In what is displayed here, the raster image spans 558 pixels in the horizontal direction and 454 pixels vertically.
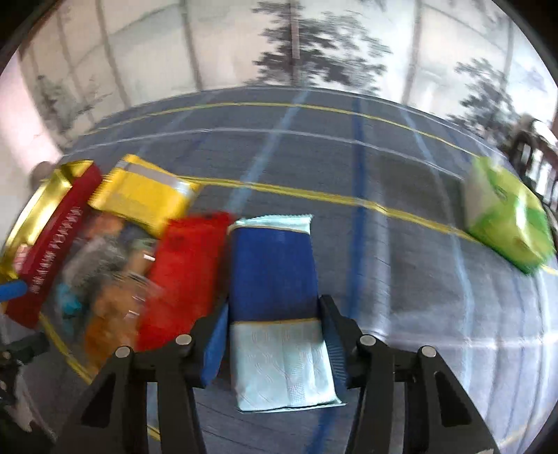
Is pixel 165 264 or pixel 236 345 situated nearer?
pixel 236 345

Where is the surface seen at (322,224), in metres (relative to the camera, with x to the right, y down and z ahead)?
(0.036, -0.014, 0.163)

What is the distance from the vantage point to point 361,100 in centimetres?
32.8

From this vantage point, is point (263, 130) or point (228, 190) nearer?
point (228, 190)

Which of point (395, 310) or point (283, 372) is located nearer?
point (283, 372)

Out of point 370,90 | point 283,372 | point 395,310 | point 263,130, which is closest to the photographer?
point 283,372

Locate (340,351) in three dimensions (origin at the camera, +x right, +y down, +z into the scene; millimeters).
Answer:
(26, 44, 75)

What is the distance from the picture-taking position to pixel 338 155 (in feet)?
0.70

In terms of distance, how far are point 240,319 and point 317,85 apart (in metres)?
0.93

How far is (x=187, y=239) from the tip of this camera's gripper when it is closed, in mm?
77

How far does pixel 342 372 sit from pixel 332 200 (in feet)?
0.46

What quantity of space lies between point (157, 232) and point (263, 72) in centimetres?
89.1

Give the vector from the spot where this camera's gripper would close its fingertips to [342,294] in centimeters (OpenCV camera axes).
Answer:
(4.2, -0.3, 0.1)

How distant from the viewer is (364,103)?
12.57 inches

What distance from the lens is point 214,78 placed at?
0.76 meters

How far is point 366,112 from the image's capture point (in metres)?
0.29

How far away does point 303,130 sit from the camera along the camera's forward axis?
0.25 meters

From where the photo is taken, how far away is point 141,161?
18.0cm

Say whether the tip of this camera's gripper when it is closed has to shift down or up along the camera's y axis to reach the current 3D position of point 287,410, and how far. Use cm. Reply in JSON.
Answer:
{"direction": "down", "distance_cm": 4.3}

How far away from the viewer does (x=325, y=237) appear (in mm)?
156

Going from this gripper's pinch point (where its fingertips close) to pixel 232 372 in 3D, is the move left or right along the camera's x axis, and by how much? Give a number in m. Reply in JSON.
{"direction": "left", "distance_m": 0.021}

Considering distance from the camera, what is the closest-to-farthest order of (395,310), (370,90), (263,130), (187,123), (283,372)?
(283,372) → (395,310) → (263,130) → (187,123) → (370,90)

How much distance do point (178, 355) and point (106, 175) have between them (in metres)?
0.32

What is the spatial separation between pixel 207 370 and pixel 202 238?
9.9cm

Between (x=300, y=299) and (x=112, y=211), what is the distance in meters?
0.18

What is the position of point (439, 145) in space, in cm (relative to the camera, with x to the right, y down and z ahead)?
(26.3, -15.3, 24.1)

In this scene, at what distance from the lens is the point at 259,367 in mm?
88
